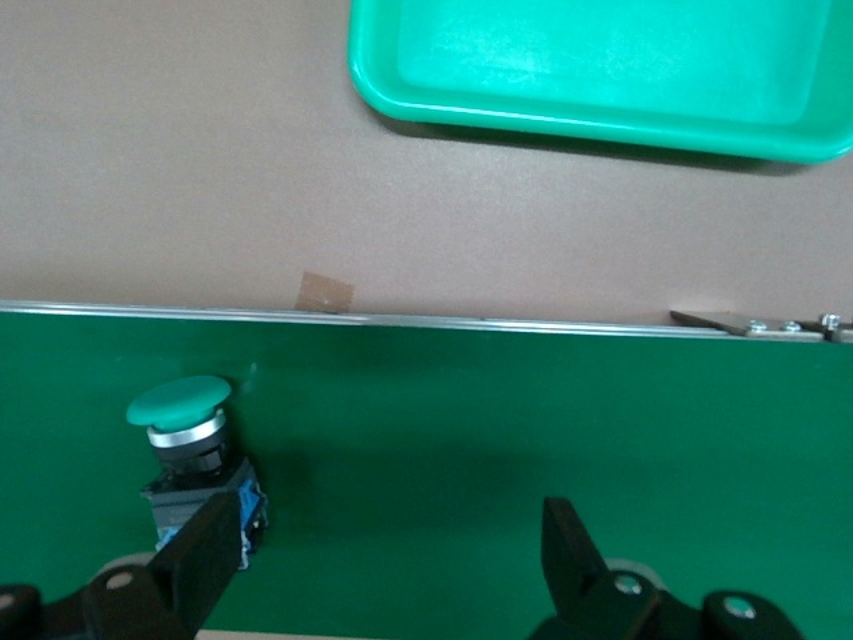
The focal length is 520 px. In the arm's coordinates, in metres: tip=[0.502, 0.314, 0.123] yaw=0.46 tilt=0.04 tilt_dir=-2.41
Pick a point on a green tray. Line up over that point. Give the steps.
Green tray: at (721, 76)
Going straight down, the gripper lands at: (409, 443)
Error right in the image ≈ 0.156 m
Error up in the image ≈ 0.169 m
Image right, in the arm's axes = (cos(yaw), sin(yaw)) = (cos(0.46), sin(0.46)) = (0.896, 0.444)
Image up, in the arm's axes = (-sin(yaw), cos(yaw)) = (-0.444, 0.896)
Move = error right × image right + error up × image up = 0.156 × (0.896, 0.444) + 0.169 × (-0.444, 0.896) = (0.065, 0.221) m
Target = tip + move = (0.502, 0.314) + (0.065, 0.221) = (0.567, 0.535) m
Length of the move = √(0.065² + 0.221²) = 0.230 m
Lined up before the move (within 0.02 m)? 0.230 ≥ 0.02, so no
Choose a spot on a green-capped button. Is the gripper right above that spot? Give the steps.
Green-capped button: at (184, 403)
Going straight down, the gripper lands at: (409, 443)
Error right in the image ≈ -0.090 m
Error up in the image ≈ 0.022 m
Image right, in the arm's axes = (cos(yaw), sin(yaw)) = (cos(0.46), sin(0.46)) = (0.896, 0.444)
Image up, in the arm's axes = (-sin(yaw), cos(yaw)) = (-0.444, 0.896)
Move = error right × image right + error up × image up = -0.090 × (0.896, 0.444) + 0.022 × (-0.444, 0.896) = (-0.090, -0.020) m
Target = tip + move = (0.502, 0.314) + (-0.090, -0.020) = (0.412, 0.294) m
Length of the move = √((-0.090)² + (-0.020)²) = 0.092 m
Lined up (within 0.02 m)? 0.092 ≥ 0.02, so no
